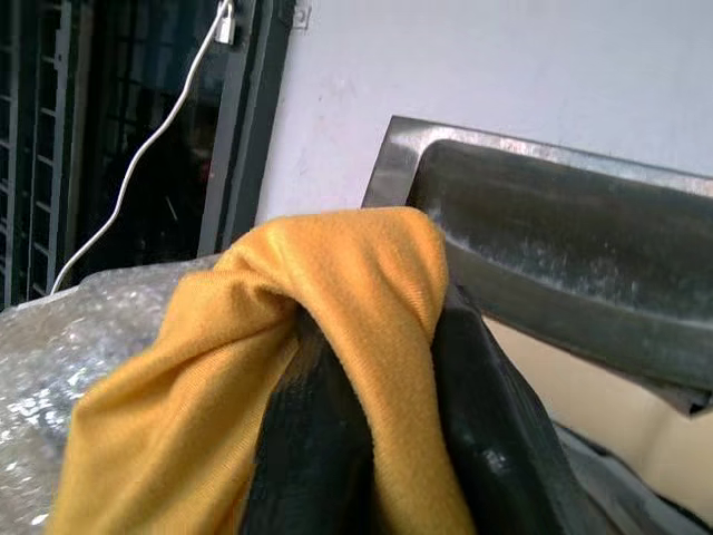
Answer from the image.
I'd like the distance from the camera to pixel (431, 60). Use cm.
65.1 centimeters.
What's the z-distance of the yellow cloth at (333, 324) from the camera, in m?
0.064 meters.
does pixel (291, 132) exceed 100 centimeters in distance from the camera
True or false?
False.
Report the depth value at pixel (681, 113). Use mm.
501 millimeters.
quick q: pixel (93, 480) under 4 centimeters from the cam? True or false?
False.
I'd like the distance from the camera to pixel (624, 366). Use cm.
37.2 centimeters.
